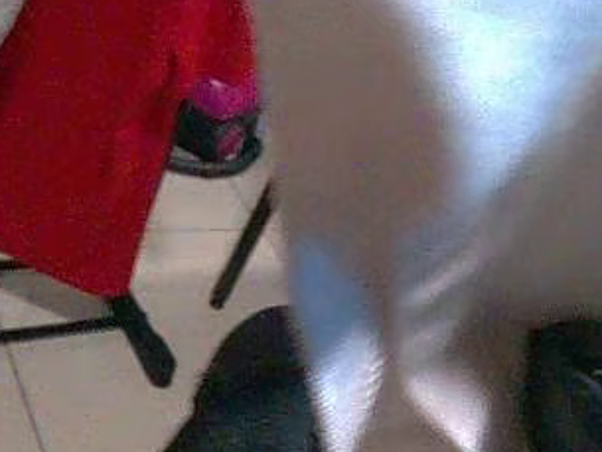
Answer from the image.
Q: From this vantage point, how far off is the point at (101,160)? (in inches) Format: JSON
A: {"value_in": 35.6}
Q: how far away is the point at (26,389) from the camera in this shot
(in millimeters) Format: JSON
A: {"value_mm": 1021}
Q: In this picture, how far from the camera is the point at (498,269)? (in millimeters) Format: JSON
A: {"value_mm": 82}
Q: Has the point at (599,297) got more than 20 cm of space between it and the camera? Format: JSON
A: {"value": false}
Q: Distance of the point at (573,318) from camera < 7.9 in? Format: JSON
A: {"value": true}
